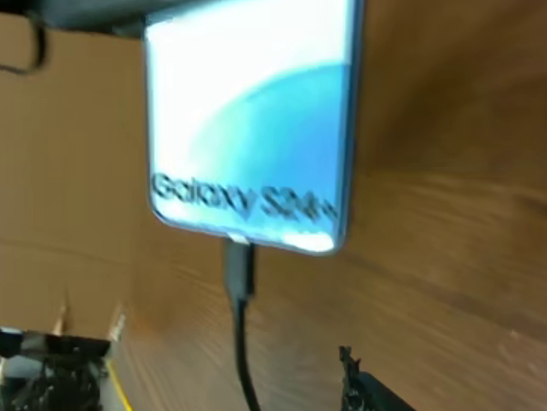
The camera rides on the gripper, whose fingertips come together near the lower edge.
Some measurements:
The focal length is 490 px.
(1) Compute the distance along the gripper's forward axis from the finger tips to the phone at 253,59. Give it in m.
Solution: Estimated 0.086 metres.
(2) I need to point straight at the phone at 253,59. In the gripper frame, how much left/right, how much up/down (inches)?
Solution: Shift 0.4 inches right and 2.0 inches up.
